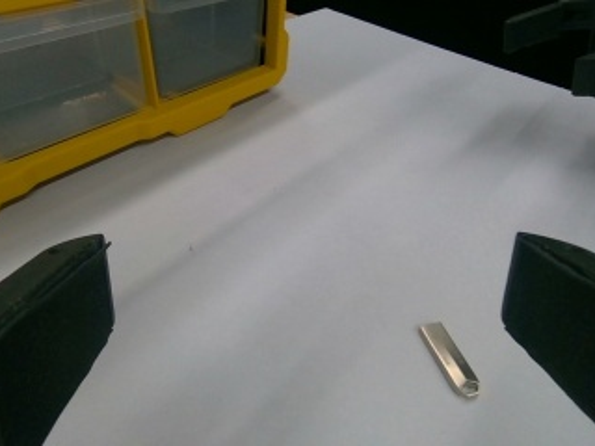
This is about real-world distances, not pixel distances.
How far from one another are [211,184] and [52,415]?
0.22m

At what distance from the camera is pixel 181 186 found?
27.3 centimetres

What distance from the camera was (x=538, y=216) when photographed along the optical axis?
29.3 cm

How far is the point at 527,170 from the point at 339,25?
0.32 meters

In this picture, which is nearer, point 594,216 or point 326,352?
point 326,352

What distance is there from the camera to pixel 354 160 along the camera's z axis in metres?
0.32

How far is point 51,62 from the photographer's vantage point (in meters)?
0.23

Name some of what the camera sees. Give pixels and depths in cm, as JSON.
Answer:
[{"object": "organizer", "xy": [56, 119], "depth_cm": 24.4}]

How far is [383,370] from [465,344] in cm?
4.8

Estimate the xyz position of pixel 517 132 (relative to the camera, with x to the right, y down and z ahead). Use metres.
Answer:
(0.194, -0.080, 0.374)

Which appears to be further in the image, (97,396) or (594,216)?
(594,216)

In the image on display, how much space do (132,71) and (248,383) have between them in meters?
0.22

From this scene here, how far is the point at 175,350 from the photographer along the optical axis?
18.9 cm

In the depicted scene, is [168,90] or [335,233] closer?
[335,233]

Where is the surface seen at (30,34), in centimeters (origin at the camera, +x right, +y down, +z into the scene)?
(-13.9, -9.9, 19.8)

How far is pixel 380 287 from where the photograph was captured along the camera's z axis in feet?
0.76

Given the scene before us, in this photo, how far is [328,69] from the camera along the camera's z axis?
0.43m

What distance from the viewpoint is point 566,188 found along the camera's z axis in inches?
12.60
